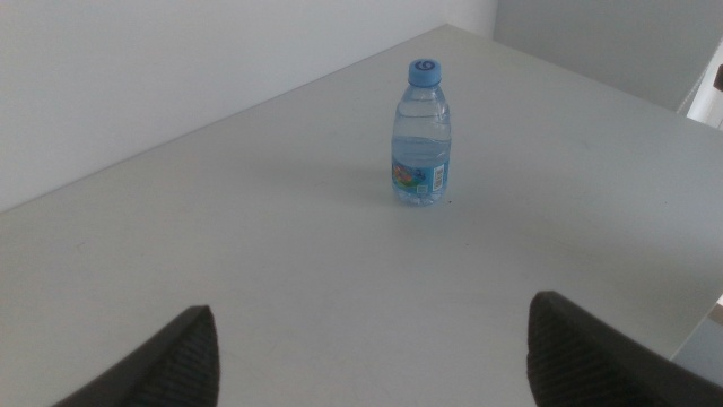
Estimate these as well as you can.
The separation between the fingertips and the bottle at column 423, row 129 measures 41.4 centimetres.
